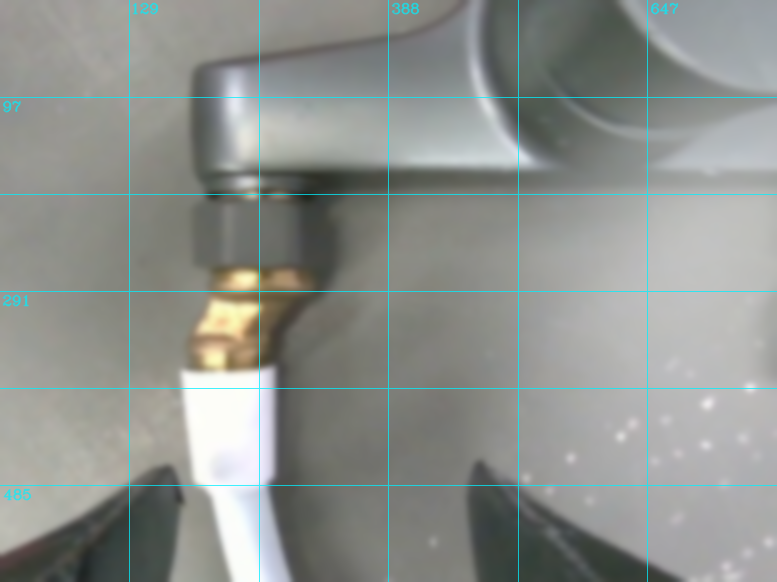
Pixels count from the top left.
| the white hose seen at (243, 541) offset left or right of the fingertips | left 2.1 cm |
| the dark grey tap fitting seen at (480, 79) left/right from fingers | right 3.2 cm |
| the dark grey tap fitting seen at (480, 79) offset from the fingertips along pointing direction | 5.4 cm |
